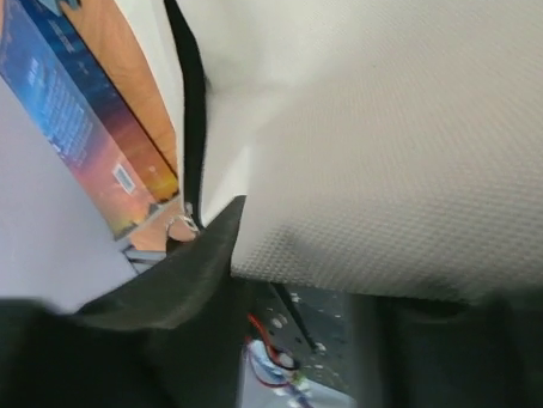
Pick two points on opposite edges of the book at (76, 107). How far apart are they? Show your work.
Physical span ≈ 20.9 cm
Opposite edges: (3, 4), (152, 214)
Span in the image = √((152 − 3)² + (214 − 4)²) = 257 px
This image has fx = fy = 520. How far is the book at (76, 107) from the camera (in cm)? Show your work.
Depth = focal length × physical span / span in the image = 520 × 20.9 / 257 = 42.3 cm
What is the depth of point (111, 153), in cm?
41.1
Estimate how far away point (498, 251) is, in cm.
7.8
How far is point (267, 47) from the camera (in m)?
0.190
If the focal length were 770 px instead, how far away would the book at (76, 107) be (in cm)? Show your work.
Depth = focal length × physical span / span in the image = 770 × 20.9 / 257 = 62.6 cm
